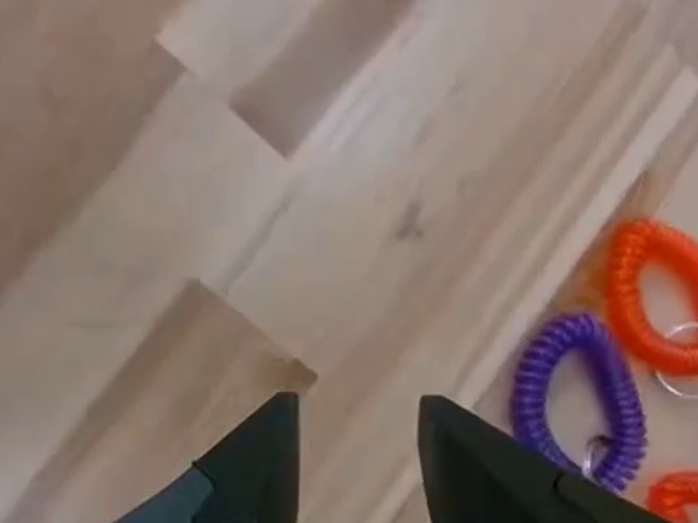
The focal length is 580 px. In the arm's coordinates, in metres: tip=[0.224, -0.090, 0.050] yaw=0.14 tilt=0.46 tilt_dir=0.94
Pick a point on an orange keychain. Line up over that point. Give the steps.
Orange keychain: pixel (686, 488)
Spot straight below the gripper: (293, 389)
Offset right in the image ≈ 0.143 m
Offset up in the image ≈ -0.041 m
Image right, in the arm's axes = (cos(yaw), sin(yaw)) = (cos(0.14), sin(0.14)) = (0.990, 0.140)
Image up, in the arm's axes = (-sin(yaw), cos(yaw)) = (-0.140, 0.990)
Move = offset right × image right + offset up × image up = 0.143 × (0.990, 0.140) + (-0.041) × (-0.140, 0.990) = (0.147, -0.021) m
Target = tip + move = (0.224, -0.090) + (0.147, -0.021) = (0.371, -0.111) m
Distance to move = √(0.147² + (-0.021)²) = 0.148 m
Already lined up (within 0.02 m)? 0.148 ≥ 0.02, so no
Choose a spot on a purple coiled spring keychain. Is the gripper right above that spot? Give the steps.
Purple coiled spring keychain: pixel (574, 330)
Spot straight below the gripper: (293, 389)
Offset right in the image ≈ 0.091 m
Offset up in the image ≈ 0.015 m
Image right, in the arm's axes = (cos(yaw), sin(yaw)) = (cos(0.14), sin(0.14)) = (0.990, 0.140)
Image up, in the arm's axes = (-sin(yaw), cos(yaw)) = (-0.140, 0.990)
Move = offset right × image right + offset up × image up = 0.091 × (0.990, 0.140) + 0.015 × (-0.140, 0.990) = (0.088, 0.028) m
Target = tip + move = (0.224, -0.090) + (0.088, 0.028) = (0.312, -0.062) m
Distance to move = √(0.088² + 0.028²) = 0.092 m
Lined up (within 0.02 m)? 0.092 ≥ 0.02, so no
